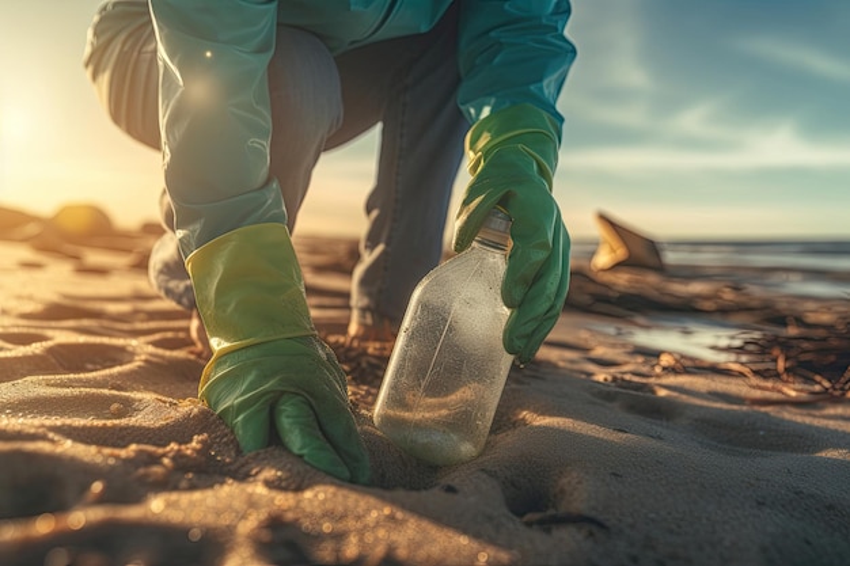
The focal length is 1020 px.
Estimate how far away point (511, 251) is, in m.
0.929
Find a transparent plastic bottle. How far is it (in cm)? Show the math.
Pixel: (450, 356)
Endpoints: (420, 459), (490, 212)
Size in pixels = √((490 - 420)² + (459 - 212)²) = 257 px
Actual size ≈ 23.5 cm
Distance from the camera = focal length · actual size / size in pixels = 1020 · 23.5 / 257 = 93.3 cm
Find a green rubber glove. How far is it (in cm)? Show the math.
Pixel: (532, 213)
Endpoints: (508, 107), (535, 352)
Size in pixels = √((535 - 508)² + (352 - 107)²) = 246 px
Actual size ≈ 22.9 cm
Distance from the camera = focal length · actual size / size in pixels = 1020 · 22.9 / 246 = 95.0 cm
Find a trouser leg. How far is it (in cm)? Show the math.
Pixel: (405, 162)
Endpoints: (391, 325), (413, 37)
Size in pixels = √((413 - 391)² + (325 - 37)²) = 289 px
Actual size ≈ 39.2 cm
Distance from the camera = focal length · actual size / size in pixels = 1020 · 39.2 / 289 = 138.4 cm
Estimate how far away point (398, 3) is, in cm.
116.6
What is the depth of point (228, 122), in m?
0.989
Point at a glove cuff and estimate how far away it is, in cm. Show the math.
Pixel: (250, 288)
Endpoints: (234, 231), (264, 341)
Size in pixels = √((264 - 234)² + (341 - 231)²) = 114 px
Actual size ≈ 10.6 cm
Distance from the camera = focal length · actual size / size in pixels = 1020 · 10.6 / 114 = 94.8 cm
